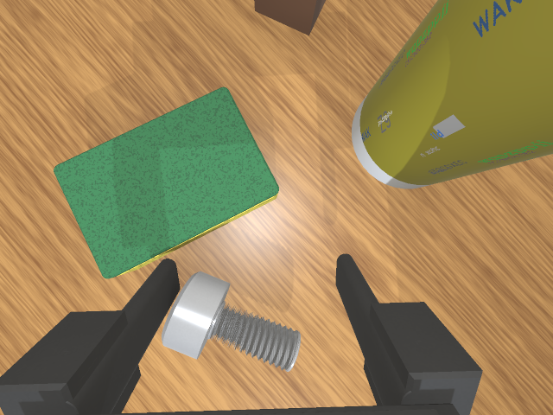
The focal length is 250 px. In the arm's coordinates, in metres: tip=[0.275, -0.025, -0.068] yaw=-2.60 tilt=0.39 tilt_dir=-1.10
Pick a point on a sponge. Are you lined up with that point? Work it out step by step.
Sponge: at (166, 183)
Where the gripper would land: (259, 267)
Gap right in the picture ≈ -0.044 m
Gap up in the picture ≈ 0.047 m
Picture right, in the arm's axes = (cos(yaw), sin(yaw)) = (cos(-2.60), sin(-2.60)) = (-0.857, -0.516)
Picture up, in the arm's axes = (-sin(yaw), cos(yaw)) = (0.516, -0.857)
Move = gap right × picture right + gap up × picture up = -0.044 × (-0.857, -0.516) + 0.047 × (0.516, -0.857) = (0.062, -0.018) m
New position = tip + move = (0.275, -0.025) + (0.062, -0.018) = (0.337, -0.043) m
Length of the move = √(0.062² + (-0.018)²) = 0.065 m
Lined up (within 0.02 m)? 0.065 ≥ 0.02, so no
